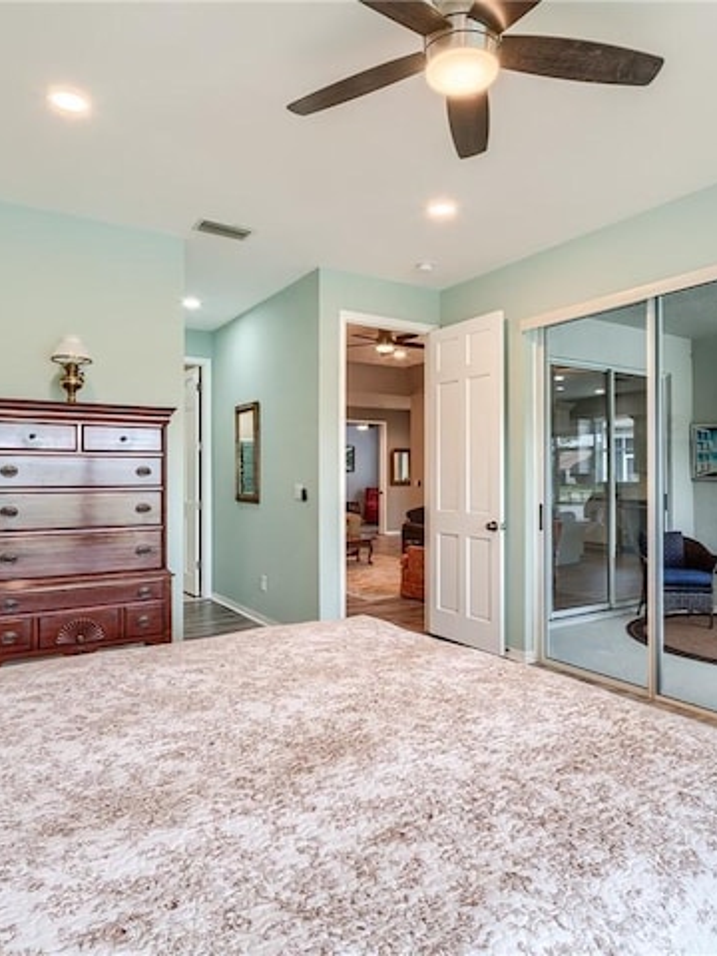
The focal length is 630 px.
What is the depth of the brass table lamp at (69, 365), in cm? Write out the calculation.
Edge pixels: (61, 338), (81, 390)
True size: about 29.7 cm
Apparent size = sqrt((81 - 61)^2 + (390 - 338)^2) = 56 px
Distance from the camera = focal length * true size / apparent size = 630 * 29.7 / 56 = 334.1 cm
